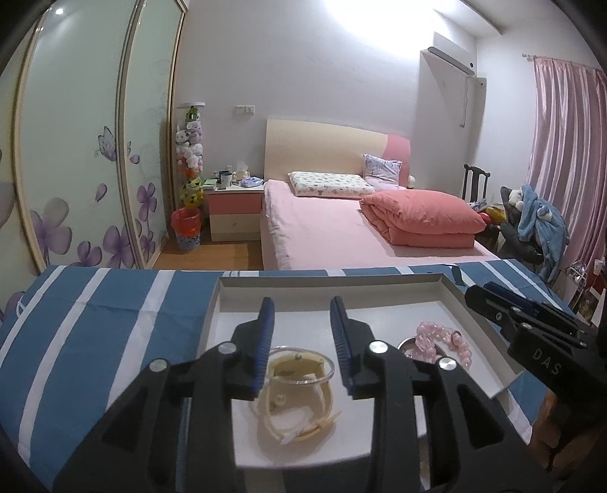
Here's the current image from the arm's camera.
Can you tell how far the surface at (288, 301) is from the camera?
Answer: Looks like 10.9 inches.
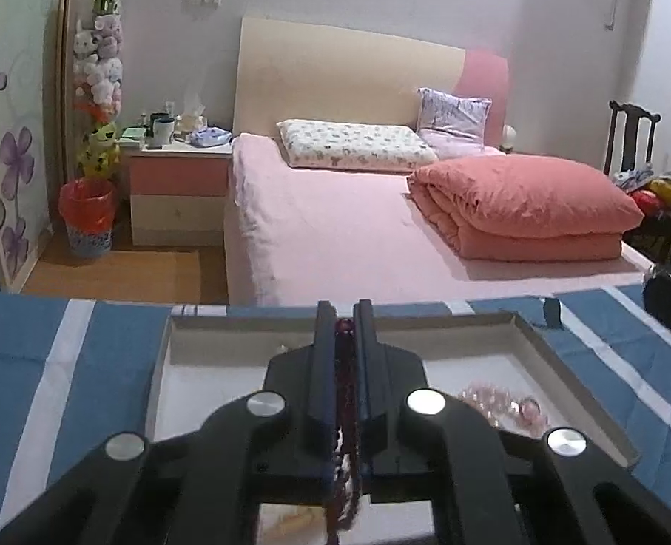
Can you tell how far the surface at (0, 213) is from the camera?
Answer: Looks like 51.0 inches.
